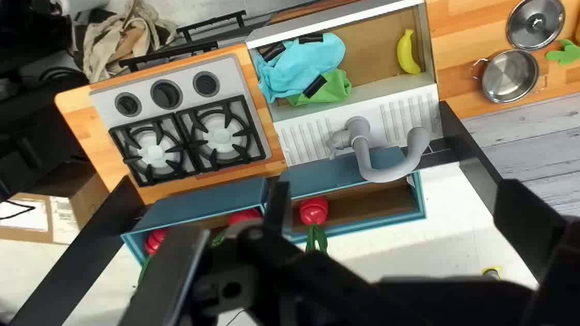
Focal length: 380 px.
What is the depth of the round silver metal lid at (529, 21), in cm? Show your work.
Physical size ≈ 9.5 cm
Edges: (507, 21), (564, 21)
Size in pixels = 564 - 507 = 57 px
Depth = focal length · physical size / size in pixels = 380 · 9.5 / 57 = 63.3 cm
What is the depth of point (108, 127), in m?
0.764
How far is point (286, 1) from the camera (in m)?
1.264
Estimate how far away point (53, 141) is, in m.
1.271
